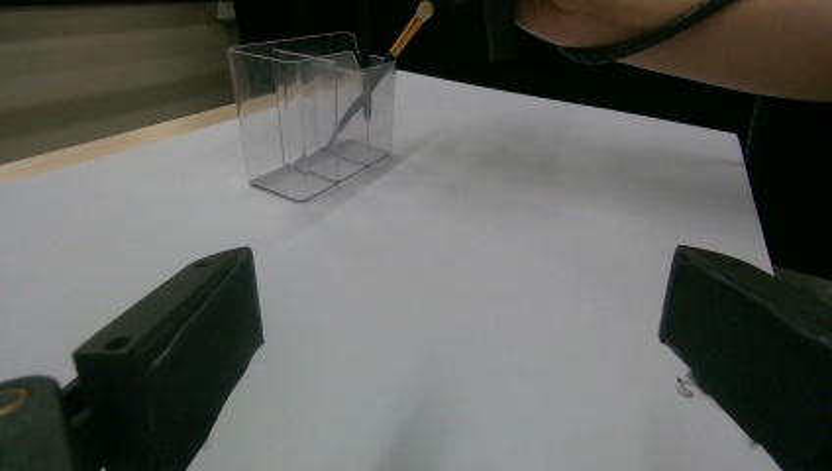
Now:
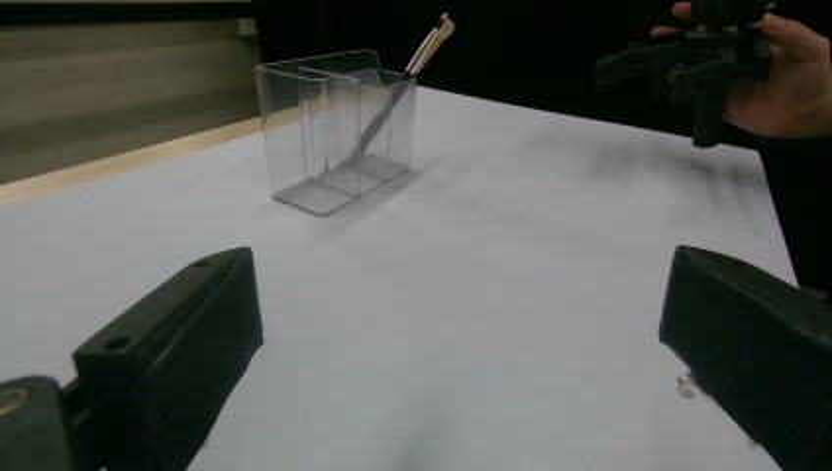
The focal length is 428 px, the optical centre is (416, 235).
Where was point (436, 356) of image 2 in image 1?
[415, 343]
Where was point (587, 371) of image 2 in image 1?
[566, 356]
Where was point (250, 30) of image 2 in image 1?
[228, 14]
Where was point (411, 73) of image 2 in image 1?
[393, 56]
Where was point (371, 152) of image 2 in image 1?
[351, 137]
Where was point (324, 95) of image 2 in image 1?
[299, 78]
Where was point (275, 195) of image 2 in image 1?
[252, 181]
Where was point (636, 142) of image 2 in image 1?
[618, 127]
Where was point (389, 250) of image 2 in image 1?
[369, 237]
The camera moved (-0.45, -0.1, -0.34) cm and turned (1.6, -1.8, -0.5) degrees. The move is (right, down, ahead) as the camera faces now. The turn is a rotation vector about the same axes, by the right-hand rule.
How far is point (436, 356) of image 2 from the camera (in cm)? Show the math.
Match in image 1: (415, 343)
Lens distortion: small
Corrected for the turn = (415, 343) rotated by (-1.6, 1.8, 0.5) degrees = (427, 356)
Parallax in x = 427 - 436 = -9 px, too small to triangulate
Depth by eye ≈ 21.1 cm
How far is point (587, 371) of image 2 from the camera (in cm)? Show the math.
Match in image 1: (566, 356)
Lens distortion: small
Corrected for the turn = (566, 356) rotated by (-1.6, 1.8, 0.5) degrees = (581, 372)
Parallax in x = 581 - 587 = -6 px, too small to triangulate
Depth by eye ≈ 20.9 cm
